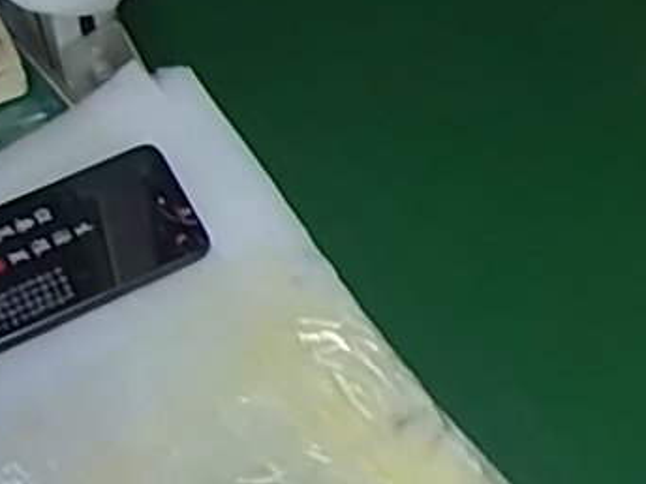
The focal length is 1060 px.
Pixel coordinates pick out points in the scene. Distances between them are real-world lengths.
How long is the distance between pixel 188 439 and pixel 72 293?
0.097 metres

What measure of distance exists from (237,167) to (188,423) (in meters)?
0.147

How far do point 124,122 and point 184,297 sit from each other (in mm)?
109

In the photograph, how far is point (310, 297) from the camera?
556 mm

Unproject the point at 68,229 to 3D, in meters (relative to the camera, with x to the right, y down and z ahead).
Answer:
(-0.135, -0.006, 0.554)

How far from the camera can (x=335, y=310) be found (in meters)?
0.553

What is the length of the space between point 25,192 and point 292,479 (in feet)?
0.697

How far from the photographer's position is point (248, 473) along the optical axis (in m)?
0.511

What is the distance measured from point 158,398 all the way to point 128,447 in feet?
0.094

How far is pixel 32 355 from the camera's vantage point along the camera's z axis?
52.9cm

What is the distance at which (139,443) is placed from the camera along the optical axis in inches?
20.28

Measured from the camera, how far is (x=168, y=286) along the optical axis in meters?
0.550

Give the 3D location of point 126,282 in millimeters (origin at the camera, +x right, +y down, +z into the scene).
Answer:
(-103, 21, 547)

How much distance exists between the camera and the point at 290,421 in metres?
0.527

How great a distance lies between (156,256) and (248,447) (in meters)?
0.114

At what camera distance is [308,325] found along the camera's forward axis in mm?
549

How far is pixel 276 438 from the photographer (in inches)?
20.54

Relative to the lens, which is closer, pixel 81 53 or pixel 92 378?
pixel 92 378

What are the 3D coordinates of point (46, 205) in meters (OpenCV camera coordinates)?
(-0.149, -0.020, 0.562)

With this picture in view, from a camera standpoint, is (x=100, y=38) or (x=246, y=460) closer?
(x=246, y=460)
